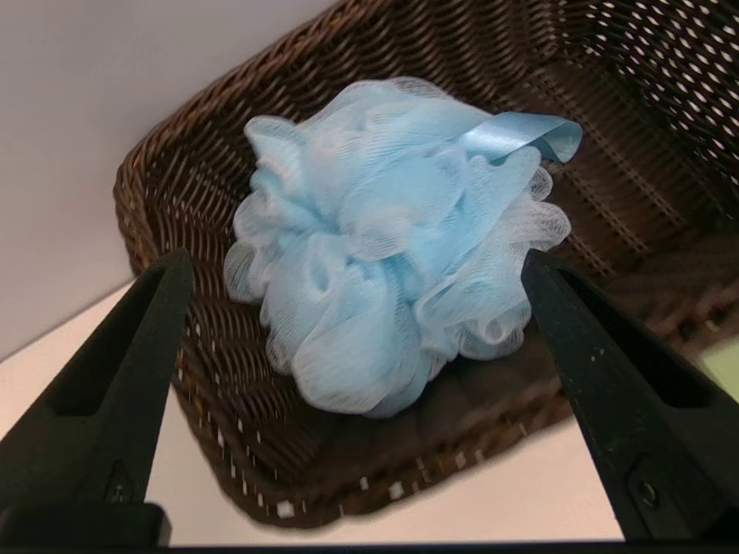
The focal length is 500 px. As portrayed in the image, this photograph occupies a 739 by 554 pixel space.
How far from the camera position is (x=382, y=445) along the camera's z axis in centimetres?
19.5

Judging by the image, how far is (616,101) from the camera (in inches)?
11.51

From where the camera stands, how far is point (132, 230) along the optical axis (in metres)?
0.229

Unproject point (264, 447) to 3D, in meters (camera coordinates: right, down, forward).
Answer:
(-0.045, 0.072, 0.206)

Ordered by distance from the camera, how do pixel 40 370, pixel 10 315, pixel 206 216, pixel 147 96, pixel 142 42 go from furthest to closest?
pixel 40 370, pixel 10 315, pixel 206 216, pixel 147 96, pixel 142 42

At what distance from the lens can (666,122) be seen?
281 millimetres

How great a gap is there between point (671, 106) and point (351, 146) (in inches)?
7.33

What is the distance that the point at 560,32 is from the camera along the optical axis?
29.3 centimetres

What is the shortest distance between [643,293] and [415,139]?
0.373 feet

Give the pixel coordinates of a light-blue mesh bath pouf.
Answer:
(389, 238)

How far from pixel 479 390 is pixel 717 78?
0.186 metres

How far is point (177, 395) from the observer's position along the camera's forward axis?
0.203 metres

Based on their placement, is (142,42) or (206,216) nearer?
(142,42)

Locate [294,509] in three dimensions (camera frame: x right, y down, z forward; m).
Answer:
(-0.028, 0.087, 0.182)

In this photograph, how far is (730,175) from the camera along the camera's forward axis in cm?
26.1

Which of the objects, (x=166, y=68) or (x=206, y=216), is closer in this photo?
(x=166, y=68)

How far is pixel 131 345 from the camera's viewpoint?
87mm

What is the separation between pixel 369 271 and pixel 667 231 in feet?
0.556
